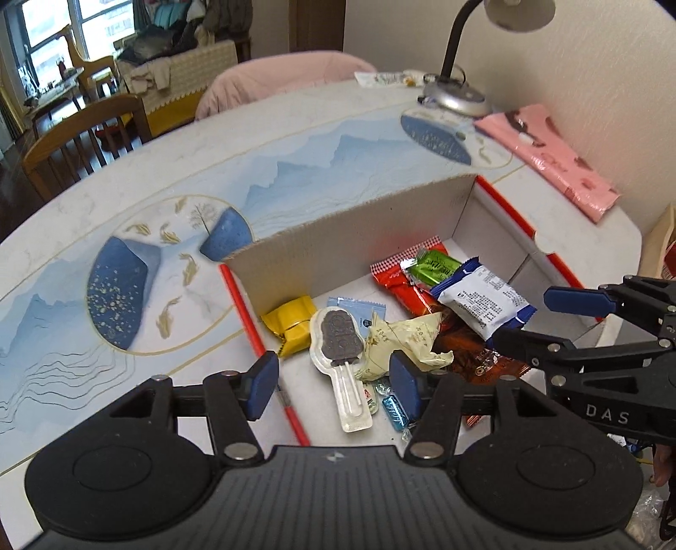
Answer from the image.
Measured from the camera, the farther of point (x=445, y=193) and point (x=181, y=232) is point (x=181, y=232).
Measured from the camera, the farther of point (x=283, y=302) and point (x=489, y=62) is point (x=489, y=62).
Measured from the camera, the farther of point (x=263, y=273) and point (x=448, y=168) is point (x=448, y=168).
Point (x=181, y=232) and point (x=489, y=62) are 86.5cm apart.
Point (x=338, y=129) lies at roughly 53.4cm from the camera.
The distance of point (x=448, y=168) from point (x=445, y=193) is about 21.3cm.
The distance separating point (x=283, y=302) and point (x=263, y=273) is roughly 5.5cm.
